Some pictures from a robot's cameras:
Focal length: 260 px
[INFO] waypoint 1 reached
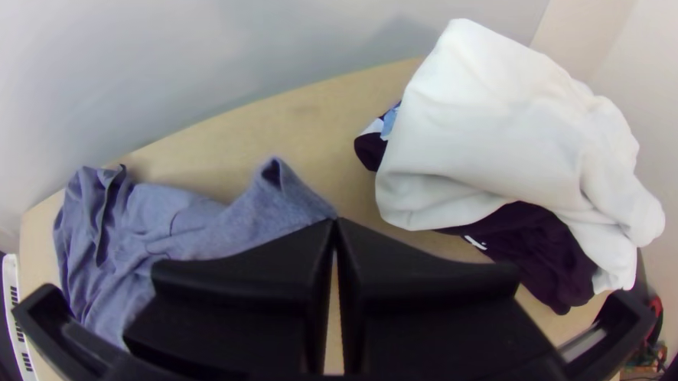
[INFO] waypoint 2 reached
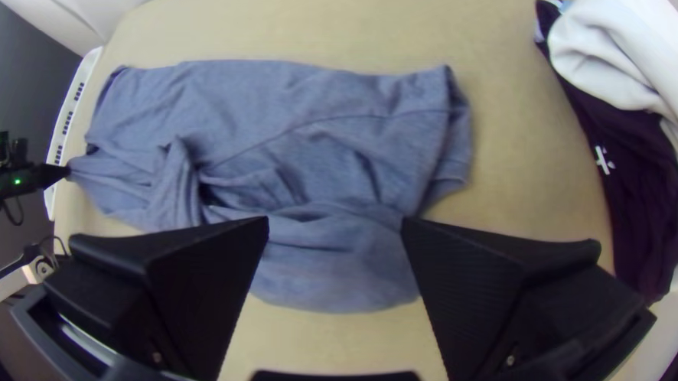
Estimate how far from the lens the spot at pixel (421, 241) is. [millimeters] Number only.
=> 99
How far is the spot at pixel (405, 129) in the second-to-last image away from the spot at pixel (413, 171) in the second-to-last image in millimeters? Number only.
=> 34
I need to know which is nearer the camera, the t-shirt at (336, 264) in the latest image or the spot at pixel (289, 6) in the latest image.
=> t-shirt at (336, 264) in the latest image
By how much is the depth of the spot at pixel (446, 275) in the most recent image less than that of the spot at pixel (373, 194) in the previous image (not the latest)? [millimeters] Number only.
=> 190
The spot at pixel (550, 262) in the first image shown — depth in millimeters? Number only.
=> 168
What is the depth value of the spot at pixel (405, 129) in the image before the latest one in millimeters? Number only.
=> 181
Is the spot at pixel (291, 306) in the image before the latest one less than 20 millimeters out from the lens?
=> Nope.
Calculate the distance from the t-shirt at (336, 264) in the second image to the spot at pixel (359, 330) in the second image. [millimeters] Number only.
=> 64
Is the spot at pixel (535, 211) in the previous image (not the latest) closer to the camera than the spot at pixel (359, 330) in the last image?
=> Yep.
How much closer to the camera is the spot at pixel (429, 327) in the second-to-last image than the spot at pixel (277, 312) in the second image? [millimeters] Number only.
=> 174
